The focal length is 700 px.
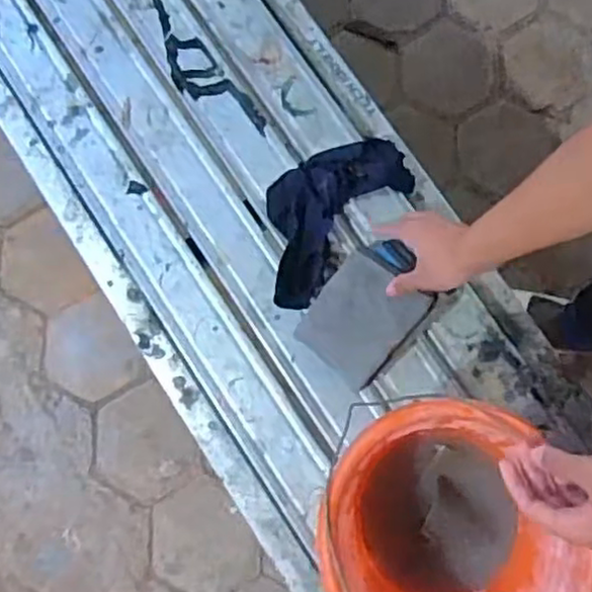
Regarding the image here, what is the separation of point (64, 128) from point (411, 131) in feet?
2.361

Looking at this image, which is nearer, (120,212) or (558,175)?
(558,175)

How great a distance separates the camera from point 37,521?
1334 mm

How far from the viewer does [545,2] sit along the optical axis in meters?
1.336

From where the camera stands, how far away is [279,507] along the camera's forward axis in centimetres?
80.0

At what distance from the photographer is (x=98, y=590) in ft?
4.342

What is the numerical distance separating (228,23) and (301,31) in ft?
0.319

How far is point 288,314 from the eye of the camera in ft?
2.656

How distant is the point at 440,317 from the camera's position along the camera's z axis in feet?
2.636

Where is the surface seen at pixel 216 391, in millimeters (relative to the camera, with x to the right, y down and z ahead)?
(-89, 104, 810)

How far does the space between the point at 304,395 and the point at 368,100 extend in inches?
14.74

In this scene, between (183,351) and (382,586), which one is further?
(183,351)

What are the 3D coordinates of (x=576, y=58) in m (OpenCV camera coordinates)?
(0.561, -0.476, 1.321)

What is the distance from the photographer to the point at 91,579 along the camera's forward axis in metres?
1.324

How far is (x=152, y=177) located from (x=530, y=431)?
1.677 ft

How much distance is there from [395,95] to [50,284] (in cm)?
76.8

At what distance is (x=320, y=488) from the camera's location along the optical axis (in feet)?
2.579

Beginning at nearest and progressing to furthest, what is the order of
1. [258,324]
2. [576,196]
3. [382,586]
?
[576,196] < [382,586] < [258,324]

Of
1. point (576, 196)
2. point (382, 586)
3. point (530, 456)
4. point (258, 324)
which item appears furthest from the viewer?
point (258, 324)

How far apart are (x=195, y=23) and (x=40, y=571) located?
1.018m

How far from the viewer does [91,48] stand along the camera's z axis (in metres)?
0.852

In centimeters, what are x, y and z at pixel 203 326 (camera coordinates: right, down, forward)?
(-10.5, 3.2, 81.9)
